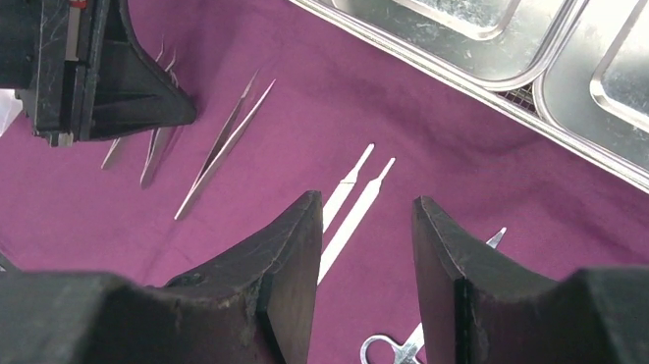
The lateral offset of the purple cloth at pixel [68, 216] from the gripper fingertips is 251 mm left.
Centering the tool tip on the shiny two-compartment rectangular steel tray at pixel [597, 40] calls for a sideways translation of 137 mm right.
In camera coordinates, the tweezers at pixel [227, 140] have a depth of 313 mm.
